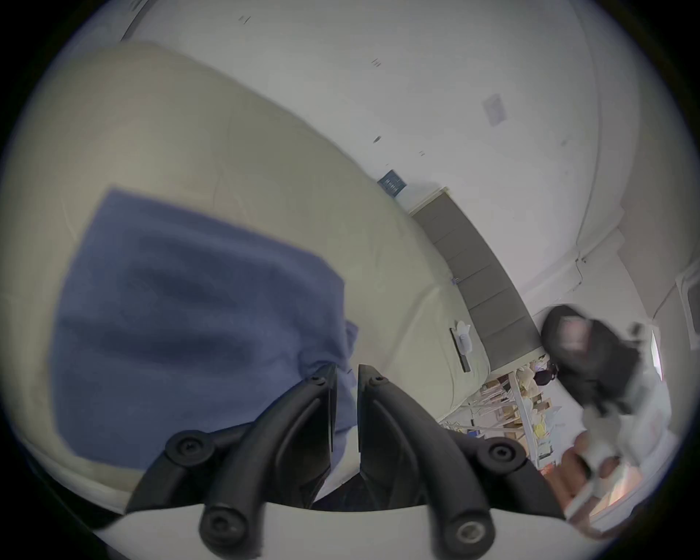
The surface at (x=386, y=254) — depth?

519 millimetres

The surface at (x=465, y=216) — depth?

1114 millimetres

The surface at (x=499, y=347) — depth?

784 millimetres

The surface at (x=172, y=239) — depth?

126 millimetres

The surface at (x=400, y=426) — depth?

60 millimetres

